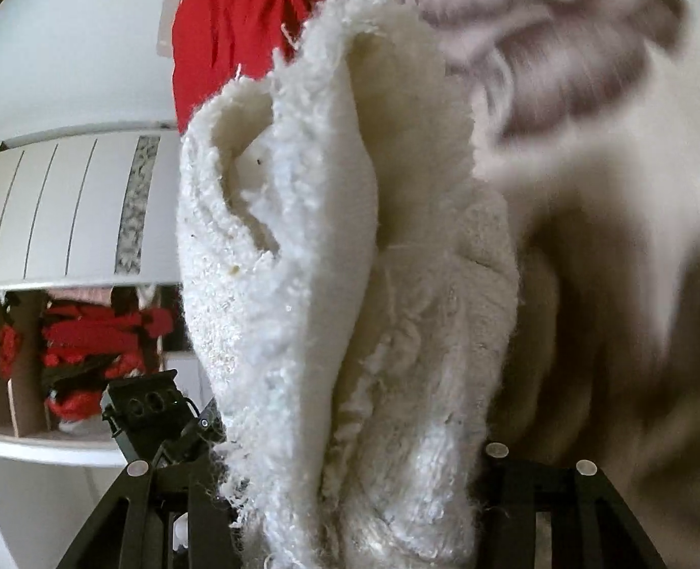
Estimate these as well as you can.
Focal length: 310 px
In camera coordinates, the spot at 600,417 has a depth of 118 millimeters.
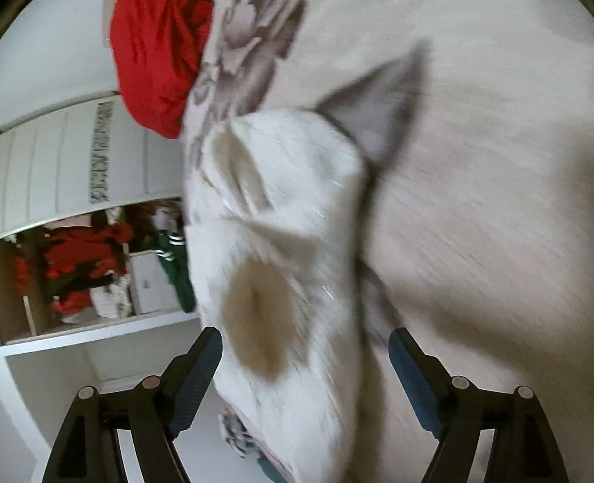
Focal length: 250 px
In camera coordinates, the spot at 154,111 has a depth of 798 millimeters.
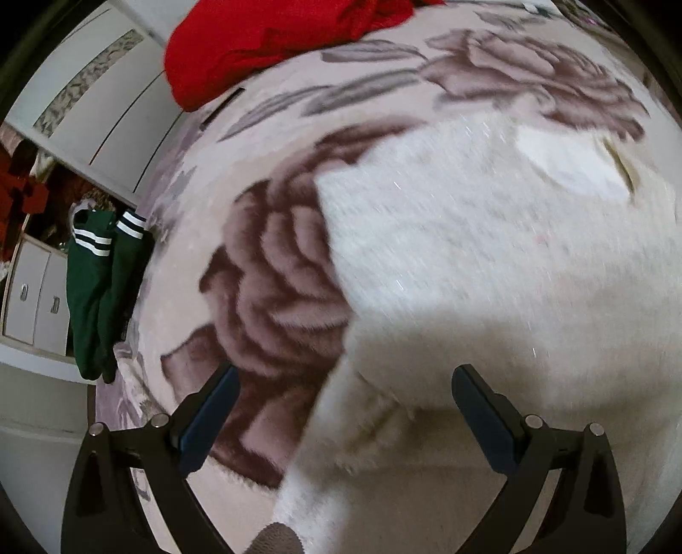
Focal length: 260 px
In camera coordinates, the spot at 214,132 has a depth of 433 millimeters.
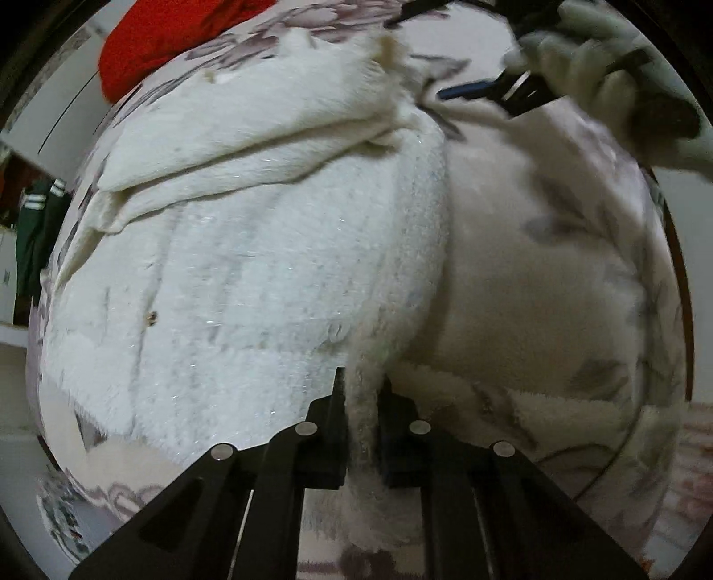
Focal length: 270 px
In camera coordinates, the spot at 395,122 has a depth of 166 millimeters.
